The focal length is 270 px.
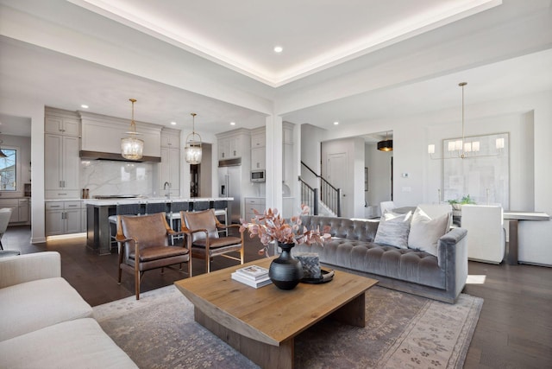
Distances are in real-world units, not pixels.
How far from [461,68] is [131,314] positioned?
14.6 feet

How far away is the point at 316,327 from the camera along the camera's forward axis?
219 cm

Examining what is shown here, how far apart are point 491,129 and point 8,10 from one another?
25.4ft

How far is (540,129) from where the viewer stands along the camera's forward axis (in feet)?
16.4

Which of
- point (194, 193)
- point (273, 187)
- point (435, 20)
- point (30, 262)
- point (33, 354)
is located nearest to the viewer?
point (33, 354)

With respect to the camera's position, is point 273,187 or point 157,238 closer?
point 157,238

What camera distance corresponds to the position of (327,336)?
6.73 feet

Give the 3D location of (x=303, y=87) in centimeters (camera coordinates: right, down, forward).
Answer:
(47, -166, 470)

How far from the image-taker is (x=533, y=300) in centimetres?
270

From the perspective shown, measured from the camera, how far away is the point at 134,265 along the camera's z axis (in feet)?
9.31

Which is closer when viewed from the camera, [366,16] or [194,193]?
[366,16]

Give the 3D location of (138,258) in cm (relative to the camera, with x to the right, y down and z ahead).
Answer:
(-141, 76, 282)

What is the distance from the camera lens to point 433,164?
21.2ft

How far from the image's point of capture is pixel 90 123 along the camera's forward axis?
6.49m

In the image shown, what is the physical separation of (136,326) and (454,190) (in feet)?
21.4

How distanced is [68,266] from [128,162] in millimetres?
4314

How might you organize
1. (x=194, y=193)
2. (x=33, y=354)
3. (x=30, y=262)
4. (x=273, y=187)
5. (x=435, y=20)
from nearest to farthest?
1. (x=33, y=354)
2. (x=30, y=262)
3. (x=435, y=20)
4. (x=273, y=187)
5. (x=194, y=193)

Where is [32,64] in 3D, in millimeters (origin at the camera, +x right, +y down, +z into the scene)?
(-3478, -1711, 3914)

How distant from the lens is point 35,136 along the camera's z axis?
5.54m

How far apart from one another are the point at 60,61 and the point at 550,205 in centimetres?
819

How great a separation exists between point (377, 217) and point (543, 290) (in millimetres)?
6868

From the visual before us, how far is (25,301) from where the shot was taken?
1.62 meters

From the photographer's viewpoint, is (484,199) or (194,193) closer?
(484,199)
